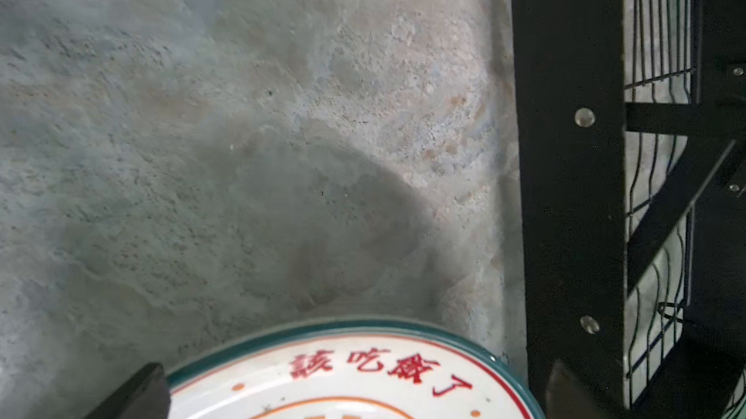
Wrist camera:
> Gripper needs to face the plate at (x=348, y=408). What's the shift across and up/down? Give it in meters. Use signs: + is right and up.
-0.002, -0.043
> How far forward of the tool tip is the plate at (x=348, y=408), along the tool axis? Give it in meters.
0.021
